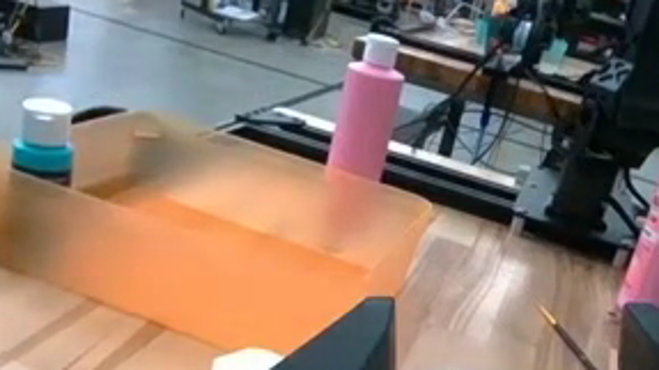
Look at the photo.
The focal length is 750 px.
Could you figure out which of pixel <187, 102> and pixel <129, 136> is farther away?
pixel <187, 102>
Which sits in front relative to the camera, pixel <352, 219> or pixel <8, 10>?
pixel <352, 219>
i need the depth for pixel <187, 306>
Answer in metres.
about 0.449 m
